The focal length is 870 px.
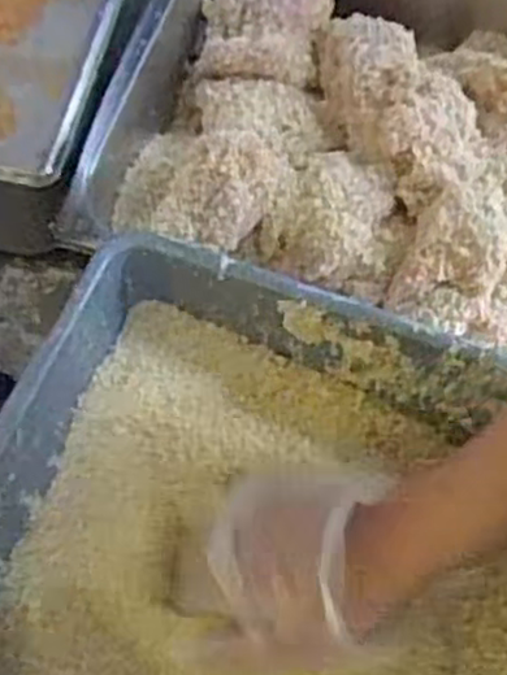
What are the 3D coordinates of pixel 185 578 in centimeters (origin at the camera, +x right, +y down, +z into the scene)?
(-4.1, 14.4, 50.2)

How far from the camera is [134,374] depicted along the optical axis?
20.99 inches

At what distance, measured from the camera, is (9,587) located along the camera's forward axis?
0.49 metres

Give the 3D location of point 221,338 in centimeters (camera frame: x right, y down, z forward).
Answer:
(-2.0, 0.2, 54.7)

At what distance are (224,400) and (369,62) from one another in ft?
0.84

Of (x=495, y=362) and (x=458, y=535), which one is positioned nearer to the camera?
(x=458, y=535)

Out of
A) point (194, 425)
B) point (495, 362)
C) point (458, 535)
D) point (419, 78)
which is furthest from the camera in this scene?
point (419, 78)

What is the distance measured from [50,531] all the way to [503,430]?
0.27 metres

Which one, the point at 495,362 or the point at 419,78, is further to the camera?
the point at 419,78

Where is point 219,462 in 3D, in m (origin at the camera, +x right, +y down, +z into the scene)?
(-0.021, 0.078, 0.526)

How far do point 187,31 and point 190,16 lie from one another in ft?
0.03

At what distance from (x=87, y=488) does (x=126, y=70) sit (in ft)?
0.95

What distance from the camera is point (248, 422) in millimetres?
534

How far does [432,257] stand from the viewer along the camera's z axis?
546 millimetres

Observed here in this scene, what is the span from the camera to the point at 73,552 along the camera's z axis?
506 mm

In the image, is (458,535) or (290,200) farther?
(290,200)

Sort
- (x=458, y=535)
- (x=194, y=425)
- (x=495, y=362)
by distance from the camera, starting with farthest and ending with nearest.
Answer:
(x=194, y=425)
(x=495, y=362)
(x=458, y=535)

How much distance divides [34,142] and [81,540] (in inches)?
13.79

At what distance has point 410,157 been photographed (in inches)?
23.01

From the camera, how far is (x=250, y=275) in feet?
1.66

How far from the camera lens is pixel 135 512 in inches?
20.38

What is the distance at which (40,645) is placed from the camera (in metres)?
0.47

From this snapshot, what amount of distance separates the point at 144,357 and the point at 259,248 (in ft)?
0.36
